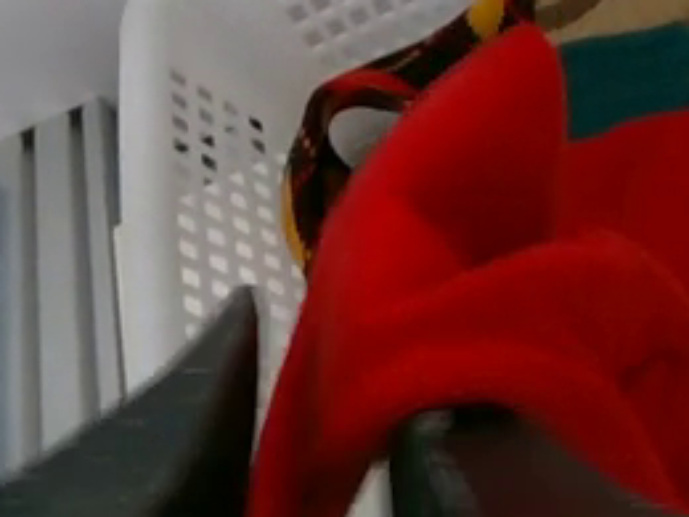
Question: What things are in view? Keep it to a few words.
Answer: Fabric items, perforated basket, gripper fingers

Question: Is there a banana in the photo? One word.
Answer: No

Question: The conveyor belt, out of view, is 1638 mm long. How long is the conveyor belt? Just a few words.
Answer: 1638 mm

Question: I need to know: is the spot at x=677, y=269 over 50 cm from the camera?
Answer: no

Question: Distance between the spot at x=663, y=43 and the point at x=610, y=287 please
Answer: 23.1 cm

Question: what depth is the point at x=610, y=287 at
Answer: 12.8 cm

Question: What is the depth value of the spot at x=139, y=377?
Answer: 30.2 cm

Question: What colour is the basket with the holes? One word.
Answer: White

